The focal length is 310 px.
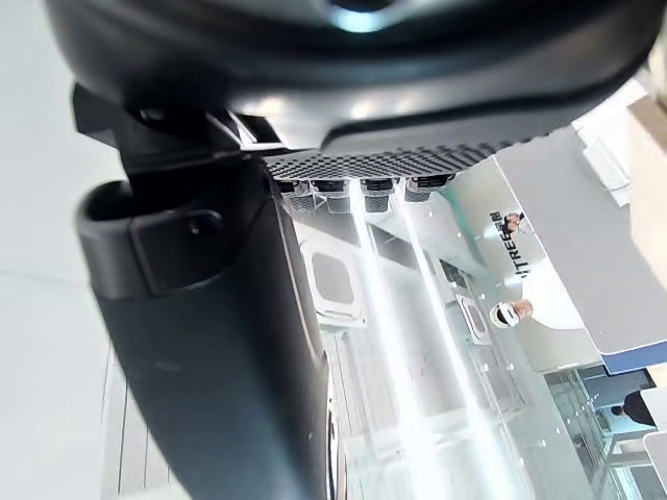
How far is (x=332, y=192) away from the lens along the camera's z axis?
12.8cm

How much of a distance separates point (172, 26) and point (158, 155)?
0.72 inches

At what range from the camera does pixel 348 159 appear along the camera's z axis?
3.54 inches

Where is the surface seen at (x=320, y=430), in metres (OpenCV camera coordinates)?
(-0.005, 0.043, 0.077)

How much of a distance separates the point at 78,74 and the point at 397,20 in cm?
4.9

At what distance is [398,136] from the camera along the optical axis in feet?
0.21

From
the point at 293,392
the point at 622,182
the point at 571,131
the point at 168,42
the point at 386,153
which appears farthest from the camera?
the point at 571,131

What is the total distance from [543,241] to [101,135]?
1428 mm

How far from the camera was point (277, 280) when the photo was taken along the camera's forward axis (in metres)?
0.06

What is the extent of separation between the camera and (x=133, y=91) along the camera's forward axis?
0.05m

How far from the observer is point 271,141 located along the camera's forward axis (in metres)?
0.07

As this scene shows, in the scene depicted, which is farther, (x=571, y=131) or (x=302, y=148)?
(x=571, y=131)

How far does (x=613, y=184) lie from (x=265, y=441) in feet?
4.65

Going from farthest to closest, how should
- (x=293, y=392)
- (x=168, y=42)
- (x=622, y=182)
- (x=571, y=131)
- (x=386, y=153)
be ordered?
(x=571, y=131) → (x=622, y=182) → (x=386, y=153) → (x=293, y=392) → (x=168, y=42)

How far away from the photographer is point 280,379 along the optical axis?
0.203 feet

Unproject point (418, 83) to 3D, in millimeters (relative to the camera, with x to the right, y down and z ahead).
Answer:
(13, -28, 52)

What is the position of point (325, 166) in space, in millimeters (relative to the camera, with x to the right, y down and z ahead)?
(-4, -25, 89)

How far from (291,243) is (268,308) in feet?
0.07

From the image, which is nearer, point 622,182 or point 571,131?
point 622,182

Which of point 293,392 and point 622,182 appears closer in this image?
point 293,392

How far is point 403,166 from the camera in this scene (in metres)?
0.10

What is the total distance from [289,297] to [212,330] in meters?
0.02

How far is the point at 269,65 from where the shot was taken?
0.05 m
